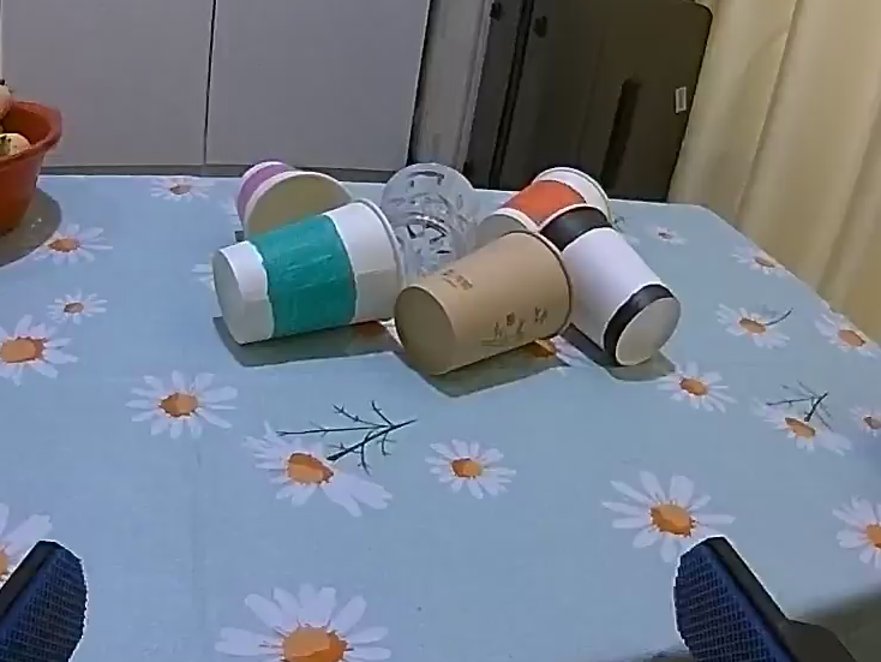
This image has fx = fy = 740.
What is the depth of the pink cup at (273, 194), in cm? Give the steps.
Actual span ≈ 6.1 cm
Endpoints: (236, 208), (327, 175)
Span in the image = sqrt((327 - 236)^2 + (208 - 175)^2) = 97 px
Depth = focal length * actual span / span in the image = 740 * 6.1 / 97 = 46.5 cm
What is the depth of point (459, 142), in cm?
162.9
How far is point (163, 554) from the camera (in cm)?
27.6
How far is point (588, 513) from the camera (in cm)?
33.0
